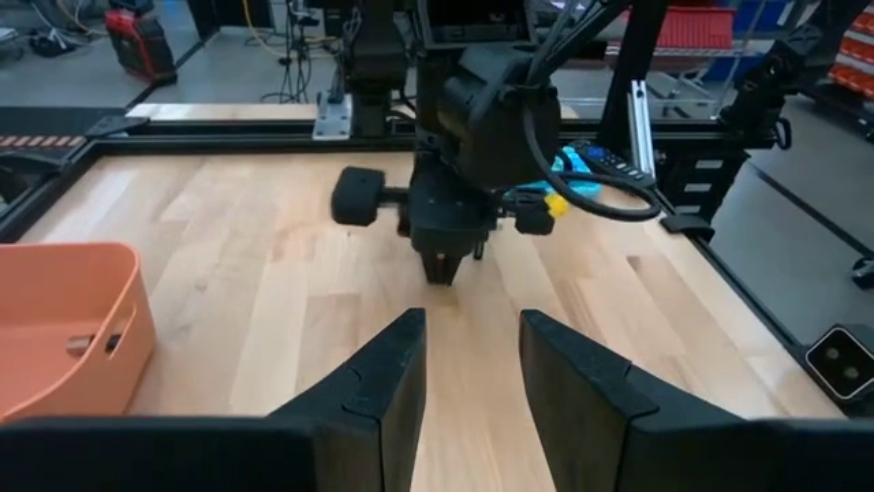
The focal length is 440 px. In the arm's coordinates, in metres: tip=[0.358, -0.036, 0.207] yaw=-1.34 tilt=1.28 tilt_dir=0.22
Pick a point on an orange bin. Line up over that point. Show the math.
Orange bin: pixel (74, 301)
Spot straight below the gripper: below the picture
Error right in the picture ≈ -0.295 m
Error up in the picture ≈ 0.178 m
Picture right, in the arm's axes = (cos(yaw), sin(yaw)) = (cos(-1.34), sin(-1.34)) = (0.229, -0.973)
Picture up, in the arm's axes = (-sin(yaw), cos(yaw)) = (0.973, 0.229)
Move = error right × picture right + error up × picture up = -0.295 × (0.229, -0.973) + 0.178 × (0.973, 0.229) = (0.106, 0.328) m
New position = tip + move = (0.358, -0.036) + (0.106, 0.328) = (0.464, 0.292) m
Length of the move = √(0.106² + 0.328²) = 0.345 m
Already lined up (within 0.02 m)? 0.345 ≥ 0.02, so no
